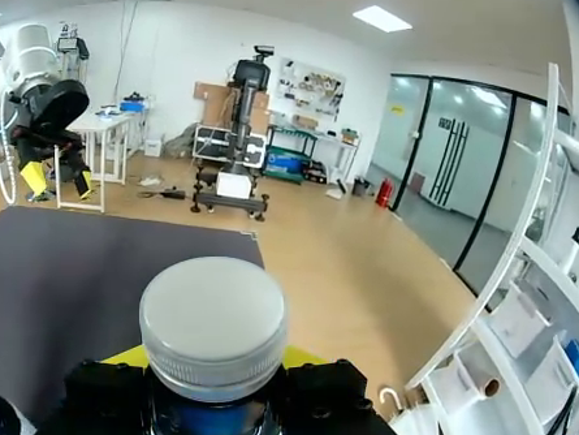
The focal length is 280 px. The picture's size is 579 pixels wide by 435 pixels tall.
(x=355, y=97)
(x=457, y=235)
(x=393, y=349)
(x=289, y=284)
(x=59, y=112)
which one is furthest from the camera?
(x=355, y=97)

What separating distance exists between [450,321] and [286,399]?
249.9cm

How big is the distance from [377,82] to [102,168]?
4.370 m

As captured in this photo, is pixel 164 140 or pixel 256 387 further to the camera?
pixel 164 140

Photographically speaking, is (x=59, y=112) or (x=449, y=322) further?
(x=449, y=322)

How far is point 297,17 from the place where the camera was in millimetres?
3372

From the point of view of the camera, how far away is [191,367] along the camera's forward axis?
0.058 meters

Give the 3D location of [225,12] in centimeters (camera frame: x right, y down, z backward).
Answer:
(-71.4, -305.8, -316.2)

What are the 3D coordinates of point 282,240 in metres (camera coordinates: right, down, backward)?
(-0.055, 0.193, -2.348)

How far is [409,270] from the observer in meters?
2.546

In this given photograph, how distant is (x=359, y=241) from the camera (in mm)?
2780

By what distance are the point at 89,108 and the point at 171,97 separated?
51.35 inches

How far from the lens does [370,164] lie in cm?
485.8

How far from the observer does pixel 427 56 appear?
3407mm

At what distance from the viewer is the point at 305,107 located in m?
4.159

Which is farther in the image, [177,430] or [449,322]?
[449,322]

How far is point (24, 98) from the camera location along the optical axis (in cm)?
22.7

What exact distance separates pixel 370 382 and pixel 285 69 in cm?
406.6

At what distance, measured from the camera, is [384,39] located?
3.496 m

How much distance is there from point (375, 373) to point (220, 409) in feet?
5.173

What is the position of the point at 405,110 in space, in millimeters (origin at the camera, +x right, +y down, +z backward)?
(1974, -1758, -4017)

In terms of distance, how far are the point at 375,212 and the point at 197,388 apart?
395.8cm

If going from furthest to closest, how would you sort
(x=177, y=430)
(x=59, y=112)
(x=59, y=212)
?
(x=59, y=212) → (x=59, y=112) → (x=177, y=430)
